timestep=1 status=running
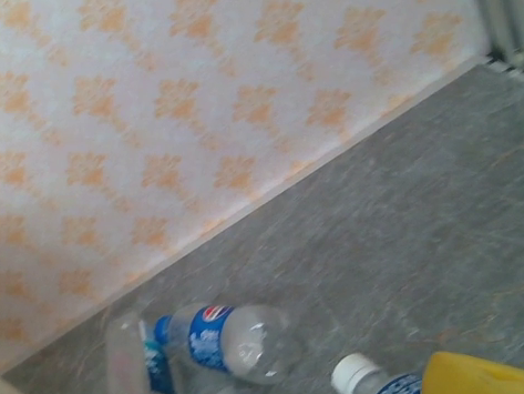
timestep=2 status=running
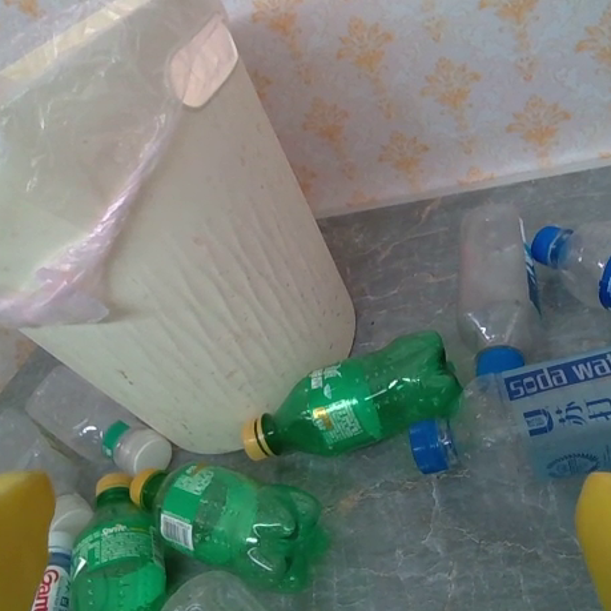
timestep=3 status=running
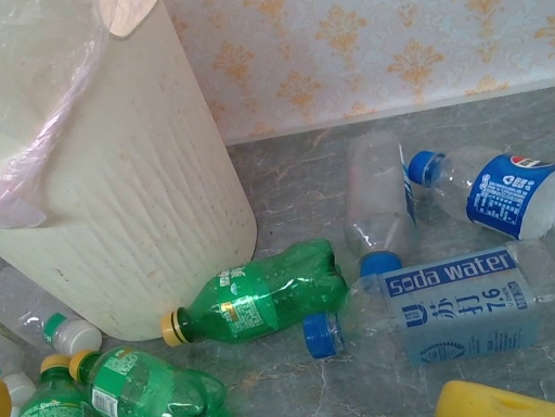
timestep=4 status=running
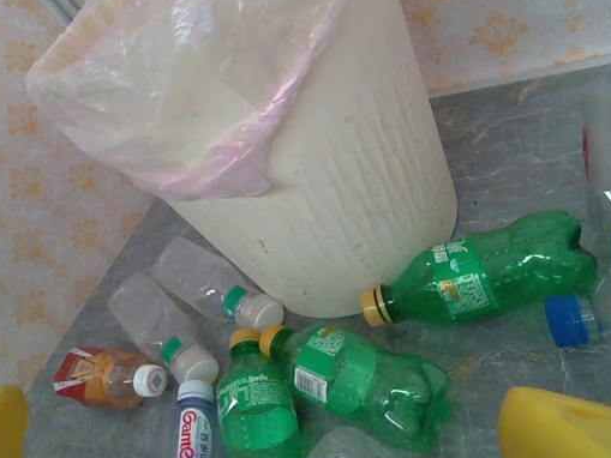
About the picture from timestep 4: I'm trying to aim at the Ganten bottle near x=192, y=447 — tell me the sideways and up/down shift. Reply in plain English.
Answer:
For the TCP to aim directly at the Ganten bottle near x=192, y=447, the required in-plane correction is 55 mm left and 238 mm down.
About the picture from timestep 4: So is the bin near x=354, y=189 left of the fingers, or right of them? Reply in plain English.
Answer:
Relative to the end effector, the bin near x=354, y=189 falls on the right.
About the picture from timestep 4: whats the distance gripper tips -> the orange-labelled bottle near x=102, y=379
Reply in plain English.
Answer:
Straight-line range from the fingertips to the orange-labelled bottle near x=102, y=379: 420 mm.
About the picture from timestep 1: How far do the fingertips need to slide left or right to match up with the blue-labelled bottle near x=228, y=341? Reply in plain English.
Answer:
Taken left-right from the claw, the blue-labelled bottle near x=228, y=341 is located 19 mm right.
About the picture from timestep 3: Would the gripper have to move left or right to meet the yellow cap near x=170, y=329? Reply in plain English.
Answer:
To center on the yellow cap near x=170, y=329, the arm must translate left.
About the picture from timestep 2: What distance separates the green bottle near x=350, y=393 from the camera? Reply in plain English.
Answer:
The distance between the camera and the green bottle near x=350, y=393 comes out to 347 mm.
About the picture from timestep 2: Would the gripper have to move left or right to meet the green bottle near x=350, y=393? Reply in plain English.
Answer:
Relative to the end effector, the green bottle near x=350, y=393 falls on the right.
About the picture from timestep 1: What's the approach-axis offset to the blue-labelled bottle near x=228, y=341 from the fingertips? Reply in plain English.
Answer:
Moving straight along its axis, the tool tip reaches the level of the blue-labelled bottle near x=228, y=341 after 207 mm.
